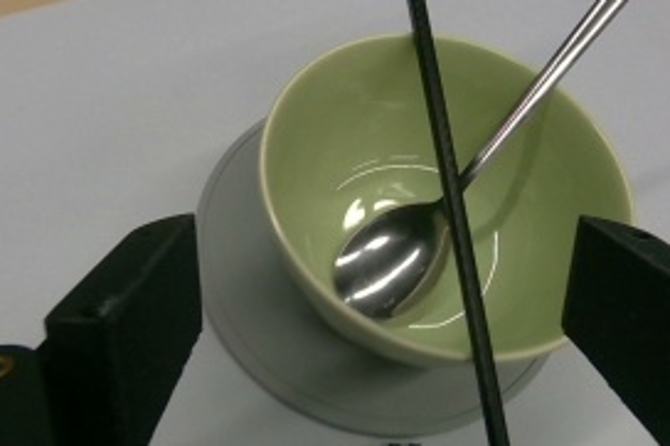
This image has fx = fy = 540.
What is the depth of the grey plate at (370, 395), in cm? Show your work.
True size ≈ 12.8 cm
Opposite edges: (204, 192), (416, 435)
Size in the image = √((416 − 204)² + (435 − 192)²) = 322 px
Distance from the camera = focal length × true size ÷ size in the image = 540 × 12.8 ÷ 322 = 21.5 cm
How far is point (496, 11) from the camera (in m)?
0.326
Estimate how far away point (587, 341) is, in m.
0.096
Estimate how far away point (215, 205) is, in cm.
22.6
